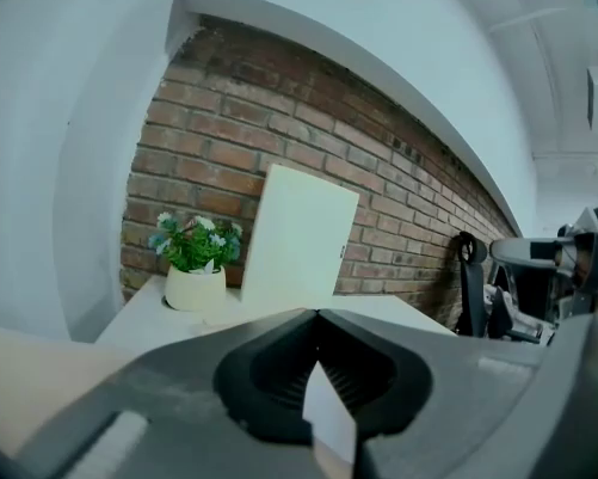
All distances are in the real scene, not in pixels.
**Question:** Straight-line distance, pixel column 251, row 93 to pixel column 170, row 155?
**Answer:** 24.5 centimeters

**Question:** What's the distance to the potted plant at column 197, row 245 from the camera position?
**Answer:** 31.3 centimeters

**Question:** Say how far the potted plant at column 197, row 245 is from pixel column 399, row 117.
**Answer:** 72.6 centimeters

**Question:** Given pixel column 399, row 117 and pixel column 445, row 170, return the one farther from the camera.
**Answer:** pixel column 445, row 170

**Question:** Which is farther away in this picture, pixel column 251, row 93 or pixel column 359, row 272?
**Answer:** pixel column 359, row 272

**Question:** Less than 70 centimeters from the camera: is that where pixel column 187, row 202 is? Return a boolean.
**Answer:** true

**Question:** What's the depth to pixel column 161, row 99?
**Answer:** 29.5 centimeters

